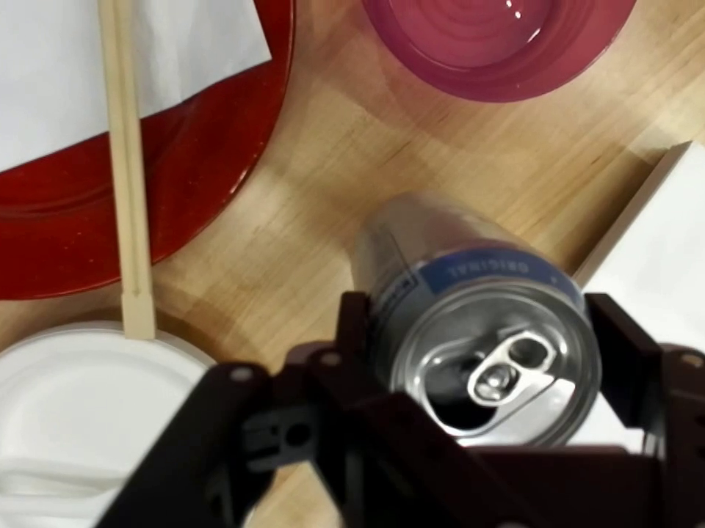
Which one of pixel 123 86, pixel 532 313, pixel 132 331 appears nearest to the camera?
pixel 532 313

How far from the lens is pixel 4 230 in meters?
0.254

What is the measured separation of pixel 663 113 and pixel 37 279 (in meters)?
0.313

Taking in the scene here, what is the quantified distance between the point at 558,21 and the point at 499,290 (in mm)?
183

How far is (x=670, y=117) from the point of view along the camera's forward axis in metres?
0.268

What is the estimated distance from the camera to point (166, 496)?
8.3 centimetres

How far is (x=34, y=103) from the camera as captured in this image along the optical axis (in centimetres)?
25.1

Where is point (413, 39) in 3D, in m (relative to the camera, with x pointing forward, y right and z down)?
(0.254, 0.029, -0.106)

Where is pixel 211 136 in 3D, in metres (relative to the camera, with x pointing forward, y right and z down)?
(0.245, -0.063, -0.057)

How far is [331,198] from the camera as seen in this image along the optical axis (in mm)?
271

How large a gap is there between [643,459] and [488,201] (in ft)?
0.644

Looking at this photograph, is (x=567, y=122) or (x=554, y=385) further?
(x=567, y=122)

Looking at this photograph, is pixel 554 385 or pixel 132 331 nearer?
pixel 554 385

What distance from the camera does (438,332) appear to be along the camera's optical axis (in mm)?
135

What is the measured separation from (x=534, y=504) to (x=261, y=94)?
202 mm

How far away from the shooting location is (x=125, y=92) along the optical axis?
23.2 cm

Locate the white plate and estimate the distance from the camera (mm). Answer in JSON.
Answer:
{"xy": [70, 397], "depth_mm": 275}

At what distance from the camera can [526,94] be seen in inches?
8.83
